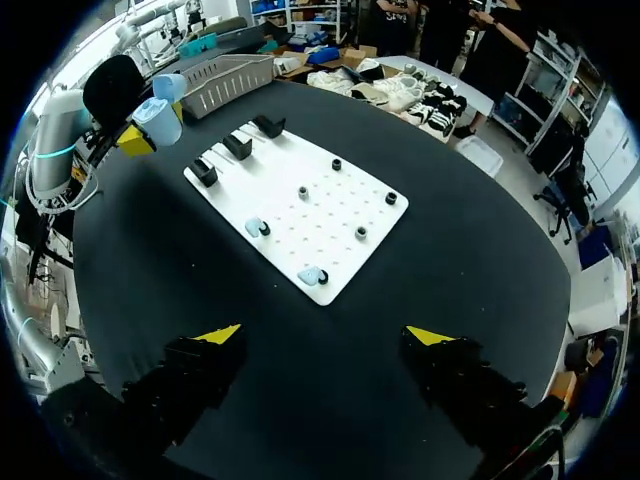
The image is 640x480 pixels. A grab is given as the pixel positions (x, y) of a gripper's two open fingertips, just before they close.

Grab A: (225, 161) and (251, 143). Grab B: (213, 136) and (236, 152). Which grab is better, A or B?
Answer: A

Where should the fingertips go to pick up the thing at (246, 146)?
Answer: [[233, 168], [260, 145]]

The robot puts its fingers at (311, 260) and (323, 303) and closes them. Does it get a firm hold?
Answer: Yes

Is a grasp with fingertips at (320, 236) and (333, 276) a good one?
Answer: No

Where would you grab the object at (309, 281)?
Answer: [[304, 265], [322, 299]]

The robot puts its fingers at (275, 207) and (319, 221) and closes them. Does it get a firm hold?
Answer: No

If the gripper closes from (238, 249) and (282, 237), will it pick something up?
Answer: Yes

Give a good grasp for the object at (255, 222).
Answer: [[245, 236], [274, 237]]

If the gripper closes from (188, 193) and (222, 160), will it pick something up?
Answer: Yes

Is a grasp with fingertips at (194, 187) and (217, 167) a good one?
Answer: Yes

